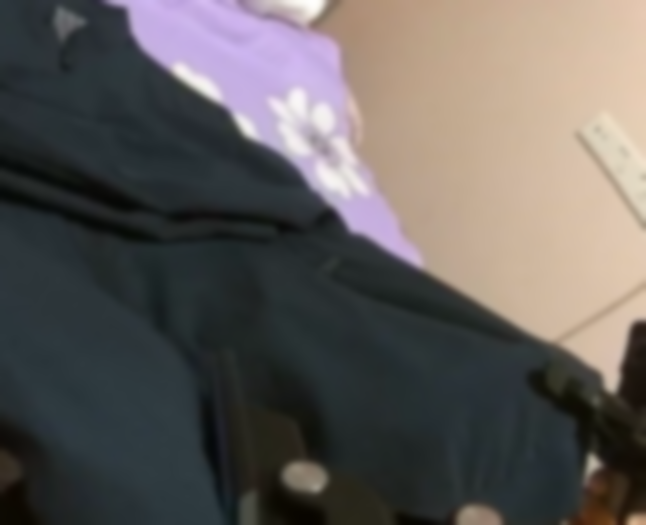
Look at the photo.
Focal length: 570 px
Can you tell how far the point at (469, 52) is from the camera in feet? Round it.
About 5 feet.
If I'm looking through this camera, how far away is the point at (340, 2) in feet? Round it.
About 6 feet.
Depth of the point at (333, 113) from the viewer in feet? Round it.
About 4 feet.
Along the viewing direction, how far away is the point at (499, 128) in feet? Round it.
About 5 feet.
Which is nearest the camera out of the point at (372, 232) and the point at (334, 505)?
The point at (334, 505).
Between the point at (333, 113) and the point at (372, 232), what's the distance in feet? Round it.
About 1 foot.
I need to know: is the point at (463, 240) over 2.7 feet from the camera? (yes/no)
Yes.
